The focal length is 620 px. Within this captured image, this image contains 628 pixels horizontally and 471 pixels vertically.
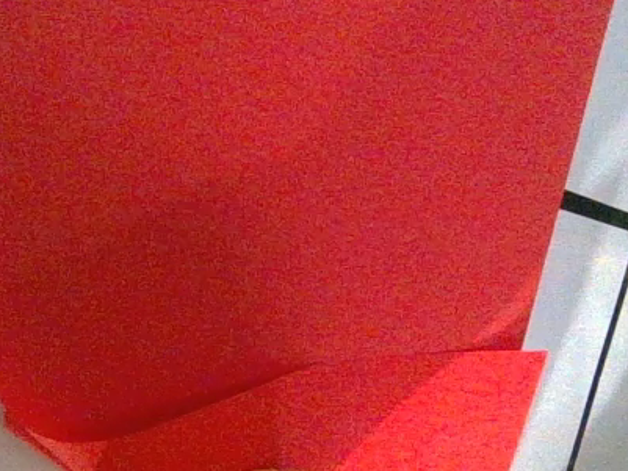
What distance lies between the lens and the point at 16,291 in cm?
6.2

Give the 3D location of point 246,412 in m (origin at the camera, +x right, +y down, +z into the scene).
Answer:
(-0.009, 0.024, 0.084)

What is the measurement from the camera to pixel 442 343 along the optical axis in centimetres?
11.0

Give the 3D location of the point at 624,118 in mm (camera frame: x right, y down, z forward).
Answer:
(66, -25, 140)

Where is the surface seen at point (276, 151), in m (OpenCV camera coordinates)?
(-0.005, -0.011, 0.080)

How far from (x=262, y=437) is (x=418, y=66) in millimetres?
58

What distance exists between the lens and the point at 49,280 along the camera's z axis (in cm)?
6.4

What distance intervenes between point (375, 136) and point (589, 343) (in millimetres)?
94

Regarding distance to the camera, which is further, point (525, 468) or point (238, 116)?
point (525, 468)

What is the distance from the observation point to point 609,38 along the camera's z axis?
12.9cm

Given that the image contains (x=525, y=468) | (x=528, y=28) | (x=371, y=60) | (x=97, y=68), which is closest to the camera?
(x=97, y=68)

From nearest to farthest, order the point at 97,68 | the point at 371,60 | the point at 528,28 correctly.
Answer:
the point at 97,68, the point at 371,60, the point at 528,28

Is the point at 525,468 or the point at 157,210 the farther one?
the point at 525,468

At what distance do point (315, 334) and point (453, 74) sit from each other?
0.04 metres

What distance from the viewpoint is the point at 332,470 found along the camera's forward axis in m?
0.10

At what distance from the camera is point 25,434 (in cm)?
6.5

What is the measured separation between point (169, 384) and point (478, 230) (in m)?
0.06

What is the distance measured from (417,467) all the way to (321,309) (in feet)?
0.14

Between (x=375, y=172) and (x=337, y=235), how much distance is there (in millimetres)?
11

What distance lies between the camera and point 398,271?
0.325 ft

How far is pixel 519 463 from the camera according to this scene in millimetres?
142

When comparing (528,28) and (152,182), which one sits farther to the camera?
(528,28)

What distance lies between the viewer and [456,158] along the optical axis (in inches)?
4.05
